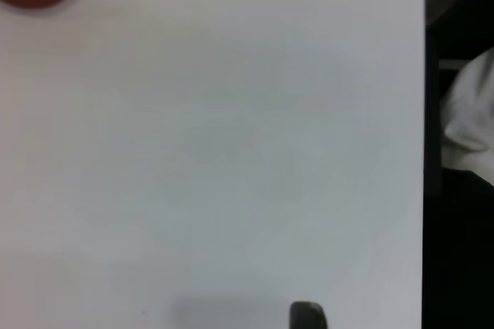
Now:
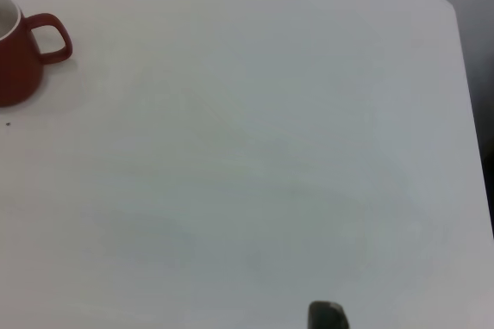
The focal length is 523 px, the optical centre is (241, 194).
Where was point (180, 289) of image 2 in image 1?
[84, 214]
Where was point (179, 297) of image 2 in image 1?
[83, 223]
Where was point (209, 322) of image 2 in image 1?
[116, 248]
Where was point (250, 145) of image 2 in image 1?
[161, 36]
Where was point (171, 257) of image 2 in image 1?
[71, 177]
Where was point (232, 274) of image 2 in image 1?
[141, 195]
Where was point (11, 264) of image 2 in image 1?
out of view
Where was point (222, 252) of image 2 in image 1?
[130, 171]
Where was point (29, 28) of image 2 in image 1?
out of view
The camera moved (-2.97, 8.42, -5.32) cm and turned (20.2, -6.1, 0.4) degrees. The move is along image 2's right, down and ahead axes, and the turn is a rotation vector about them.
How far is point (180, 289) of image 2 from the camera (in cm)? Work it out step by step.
Same point in image 1: (84, 214)
Lens distortion: small
Corrected for the turn = (84, 214) rotated by (-20.2, 6.1, -0.4) degrees = (134, 407)
Shift in y = 407 - 289 = 118 px
Pixels from centre = 407 - 194 = 213 px
Depth = (focal length * move down - pixels from centre * move ahead) / shift = (523 * 8.42 - 213 * (-5.32)) / 118 = (4403.66 - (-1133.16)) / 118 = 5536.82 / 118 = 46.9 cm
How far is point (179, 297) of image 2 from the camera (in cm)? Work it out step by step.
Same point in image 1: (83, 223)
Lens distortion: small
Corrected for the turn = (83, 223) rotated by (-20.2, 6.1, -0.4) degrees = (133, 418)
Shift in y = 418 - 297 = 121 px
Pixels from centre = 418 - 194 = 224 px
Depth = (focal length * move down - pixels from centre * move ahead) / shift = (523 * 8.42 - 224 * (-5.32)) / 121 = (4403.66 - (-1191.68)) / 121 = 5595.34 / 121 = 46.2 cm
